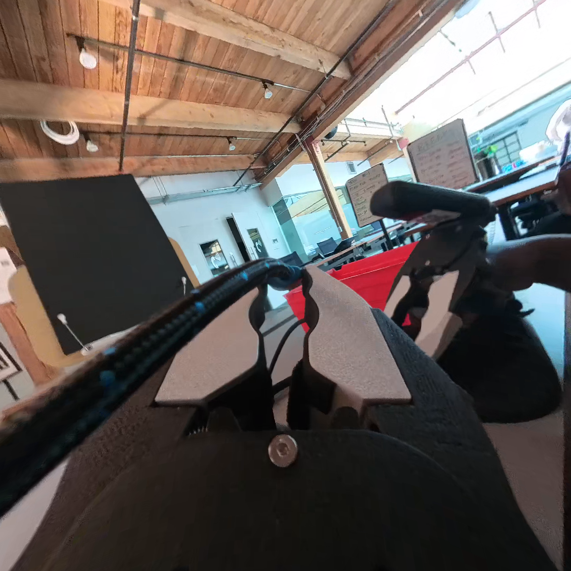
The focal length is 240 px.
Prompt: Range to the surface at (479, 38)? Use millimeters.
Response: 3798 mm.

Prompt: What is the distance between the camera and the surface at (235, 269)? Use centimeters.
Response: 8 cm.

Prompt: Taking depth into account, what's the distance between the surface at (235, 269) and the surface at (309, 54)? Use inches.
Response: 171 in.

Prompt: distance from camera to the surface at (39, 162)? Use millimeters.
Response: 3225 mm.

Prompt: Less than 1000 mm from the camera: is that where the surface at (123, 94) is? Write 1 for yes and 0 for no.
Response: 0

